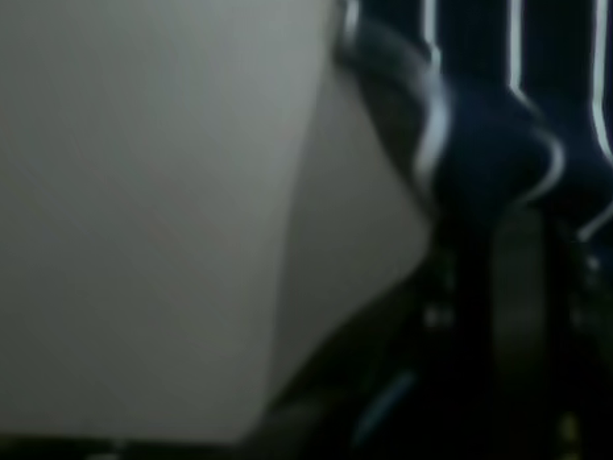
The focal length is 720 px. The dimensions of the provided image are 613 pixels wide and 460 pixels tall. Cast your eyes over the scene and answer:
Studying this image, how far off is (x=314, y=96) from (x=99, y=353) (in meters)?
0.102

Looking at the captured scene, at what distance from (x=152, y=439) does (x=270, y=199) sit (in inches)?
3.19

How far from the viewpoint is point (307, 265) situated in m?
0.226

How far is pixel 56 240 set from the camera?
0.246 metres

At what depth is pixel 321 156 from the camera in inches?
8.98

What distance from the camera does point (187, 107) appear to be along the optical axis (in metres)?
0.241

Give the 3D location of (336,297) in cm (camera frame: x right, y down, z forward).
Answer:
(1.0, 2.1, 22.2)

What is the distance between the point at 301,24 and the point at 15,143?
0.095 meters

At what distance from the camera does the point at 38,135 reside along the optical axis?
25.2 cm

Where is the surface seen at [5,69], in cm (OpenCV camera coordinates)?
(-8.8, -4.8, 25.7)

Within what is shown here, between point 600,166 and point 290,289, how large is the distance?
0.099 m

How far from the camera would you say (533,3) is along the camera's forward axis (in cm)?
21.5

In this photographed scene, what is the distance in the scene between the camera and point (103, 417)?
23.5 cm

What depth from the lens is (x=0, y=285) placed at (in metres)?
0.249

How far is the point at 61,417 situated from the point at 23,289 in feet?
0.134

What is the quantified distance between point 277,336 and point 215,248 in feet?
0.108

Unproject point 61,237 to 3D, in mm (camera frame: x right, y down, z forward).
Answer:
(-71, 4, 246)

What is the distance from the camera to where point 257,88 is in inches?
9.31
